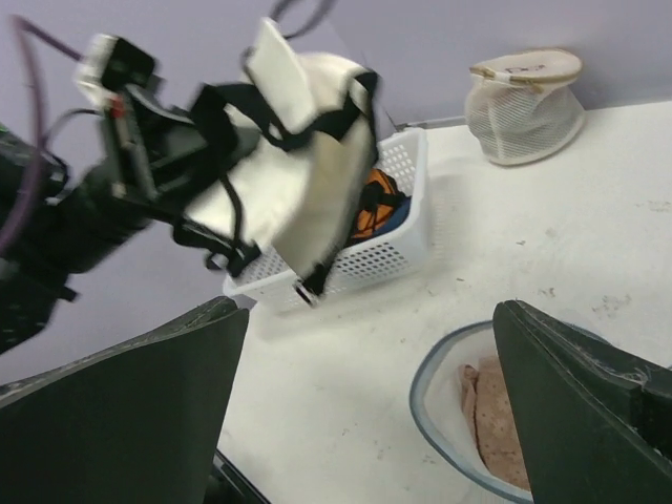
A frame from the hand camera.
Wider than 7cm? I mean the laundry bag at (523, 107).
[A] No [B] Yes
B
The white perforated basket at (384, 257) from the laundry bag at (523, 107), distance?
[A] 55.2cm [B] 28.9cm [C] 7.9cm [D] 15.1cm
B
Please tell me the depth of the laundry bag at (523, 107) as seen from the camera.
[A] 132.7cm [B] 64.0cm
B
